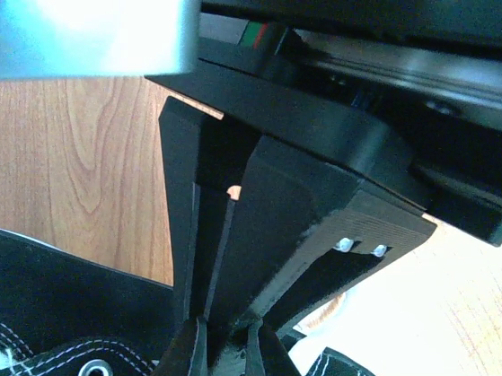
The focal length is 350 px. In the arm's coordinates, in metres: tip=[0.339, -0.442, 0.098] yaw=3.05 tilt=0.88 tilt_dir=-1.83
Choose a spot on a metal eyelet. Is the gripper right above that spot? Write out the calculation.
Metal eyelet: pixel (95, 374)
Where the gripper would land: (227, 343)
Error right in the image: about -0.037 m
Error up in the image: about -0.007 m
Image right, in the arm's axes = (cos(yaw), sin(yaw)) = (cos(3.05), sin(3.05)) = (-0.996, 0.091)
Image up, in the arm's axes = (-sin(yaw), cos(yaw)) = (-0.091, -0.996)
Move = error right * image right + error up * image up = -0.037 * (-0.996, 0.091) + (-0.007) * (-0.091, -0.996) = (0.037, 0.004) m
Goal = tip + move = (0.339, -0.442) + (0.037, 0.004) = (0.376, -0.438) m
Distance to move = sqrt(0.037^2 + 0.004^2) = 0.037 m
Lined up (within 0.02 m)? 0.037 >= 0.02, so no
